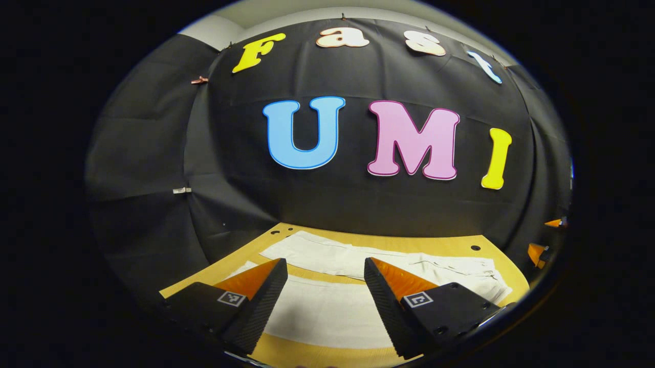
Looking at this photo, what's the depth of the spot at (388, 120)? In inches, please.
19.7 inches.
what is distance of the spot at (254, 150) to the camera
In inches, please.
25.4 inches.
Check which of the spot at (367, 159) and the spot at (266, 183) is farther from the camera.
The spot at (266, 183).
